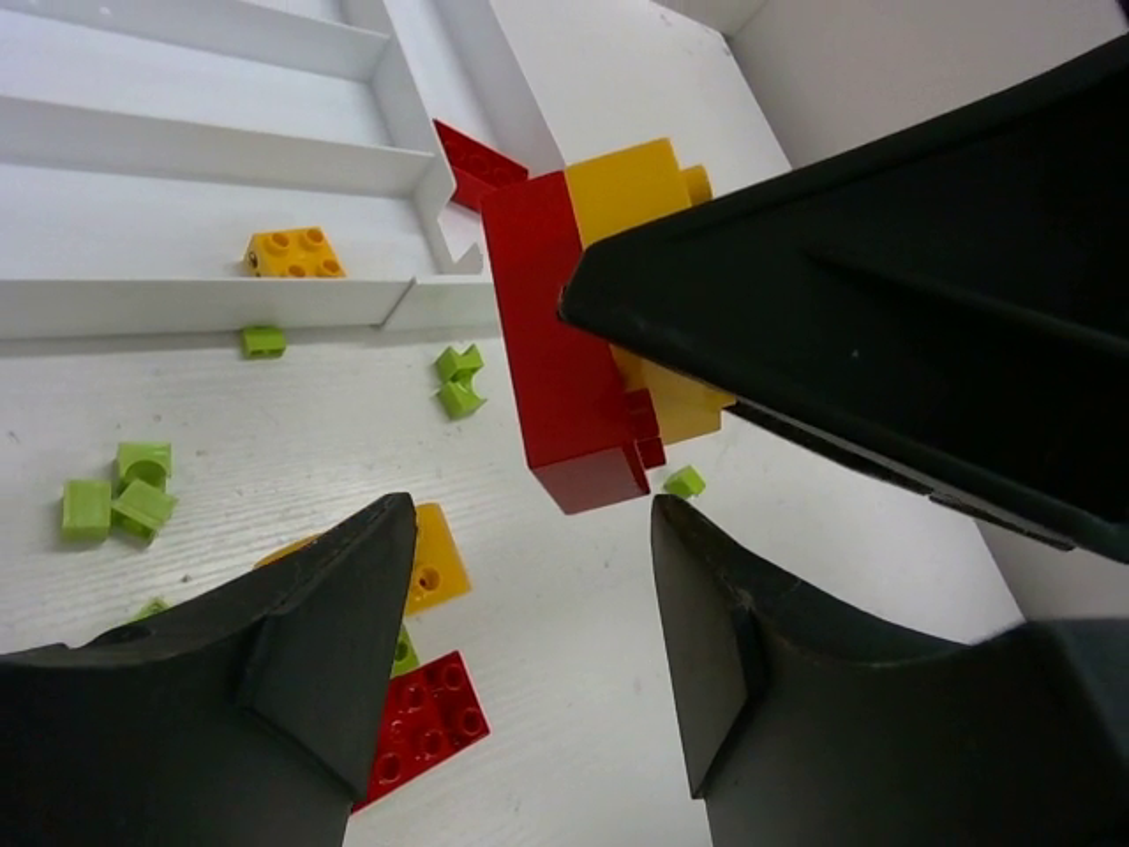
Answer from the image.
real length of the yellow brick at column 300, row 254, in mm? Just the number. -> 36
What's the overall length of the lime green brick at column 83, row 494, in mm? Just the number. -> 20
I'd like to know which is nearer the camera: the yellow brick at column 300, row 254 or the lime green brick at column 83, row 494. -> lime green brick
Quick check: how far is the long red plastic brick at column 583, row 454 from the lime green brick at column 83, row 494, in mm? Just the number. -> 189
